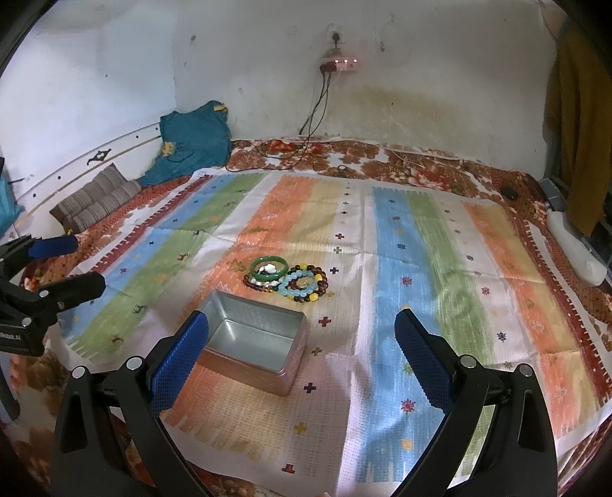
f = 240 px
Question: How much more depth does point (x=190, y=126) have than point (x=164, y=289)?
(A) 0.627 m
(B) 0.367 m
(C) 1.071 m
Answer: A

Question: So how far away from us is point (x=307, y=354) in this picture?
(A) 0.073 m
(B) 0.303 m
(C) 0.148 m
(D) 0.036 m
Answer: B

Question: What distance separates point (x=108, y=274) from the camera?
(A) 0.409 m
(B) 0.246 m
Answer: A

Question: Point (x=307, y=354) to point (x=108, y=274), how far?
(A) 0.488 m
(B) 0.857 m
(C) 0.278 m
Answer: A

Question: depth of point (x=290, y=69)
(A) 0.864 m
(B) 1.705 m
(C) 3.363 m
Answer: A

Question: How far away does point (x=398, y=147) sit from the point where this was shot?
(A) 0.457 m
(B) 1.933 m
(C) 0.940 m
(D) 3.975 m
Answer: C

Question: Give me the direct distance from point (x=398, y=147) to point (x=290, y=69).
(A) 0.934 m
(B) 0.634 m
(C) 0.291 m
(D) 0.430 m
Answer: B

Question: what is distance between point (x=164, y=289) and point (x=190, y=126)
(A) 0.200 m
(B) 1.019 m
(C) 0.344 m
(D) 0.592 m
Answer: B

